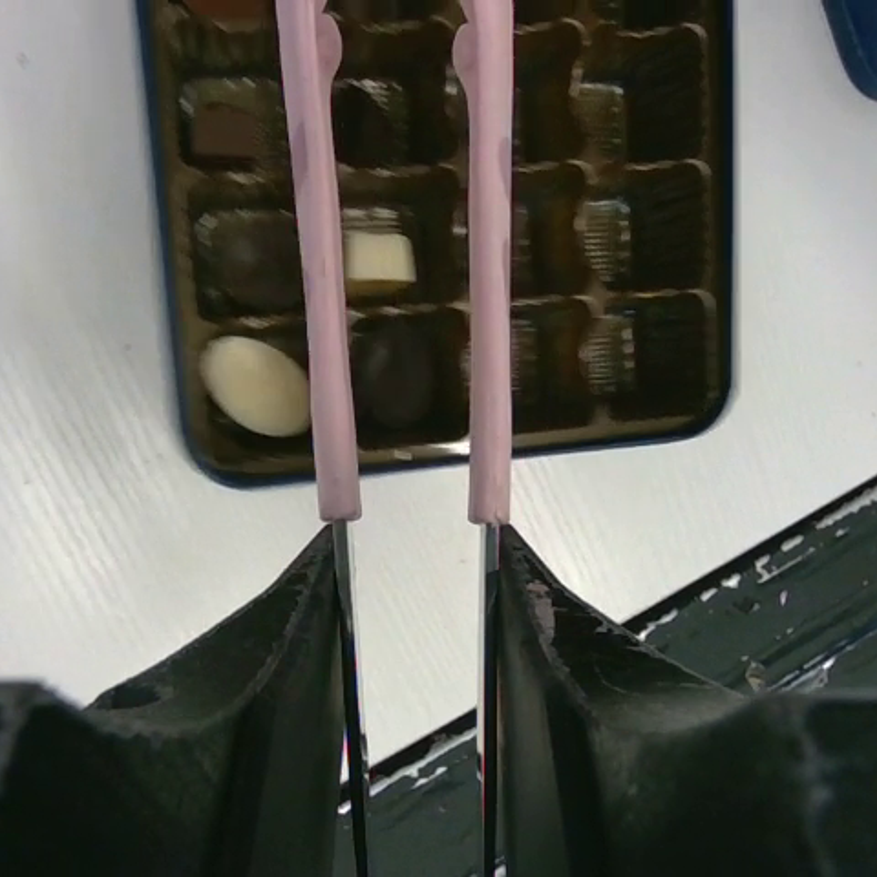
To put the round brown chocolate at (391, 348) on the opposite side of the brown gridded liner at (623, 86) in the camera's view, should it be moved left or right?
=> Right
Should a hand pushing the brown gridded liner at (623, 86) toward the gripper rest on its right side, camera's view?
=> Yes
